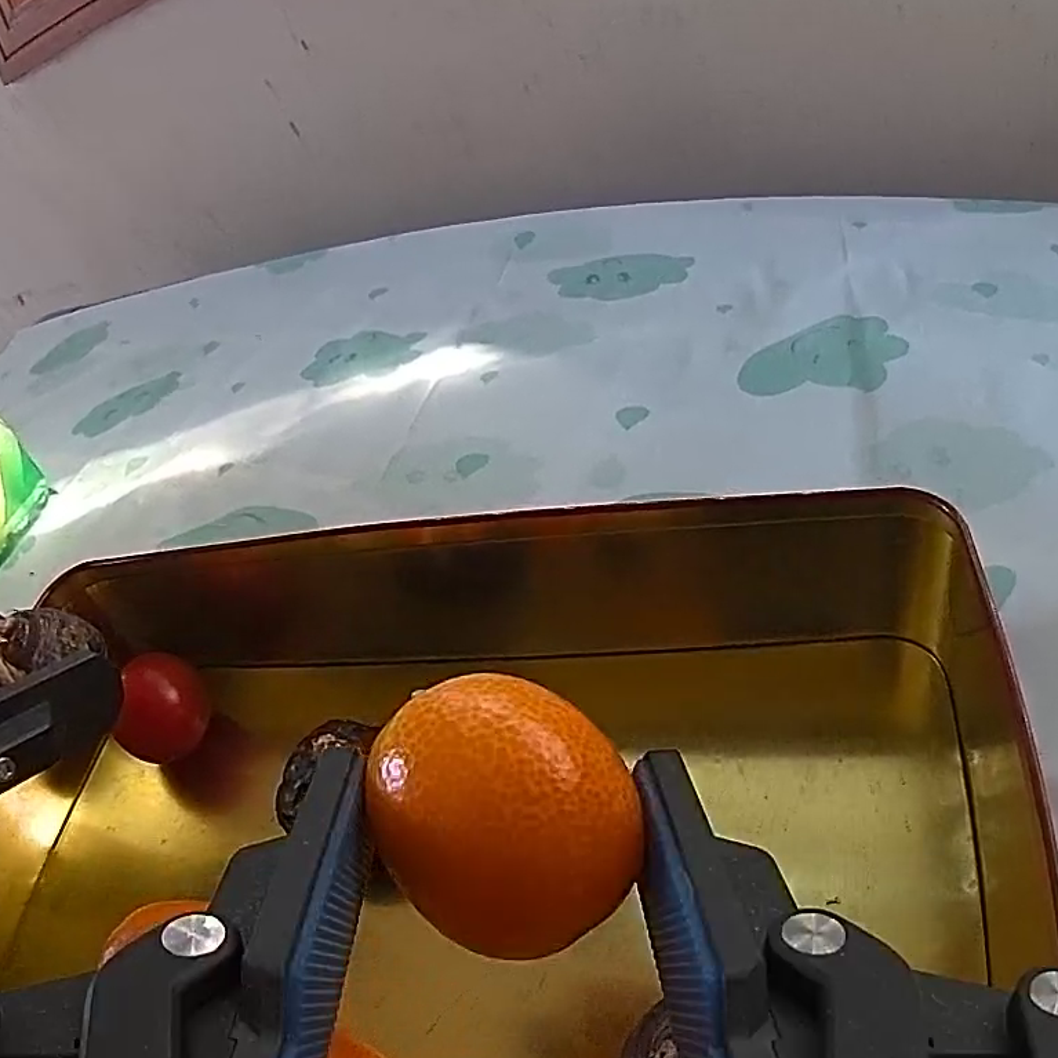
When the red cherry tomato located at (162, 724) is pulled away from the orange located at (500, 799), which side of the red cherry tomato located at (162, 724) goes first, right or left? left
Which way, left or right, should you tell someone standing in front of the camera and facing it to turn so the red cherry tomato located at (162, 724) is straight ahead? right
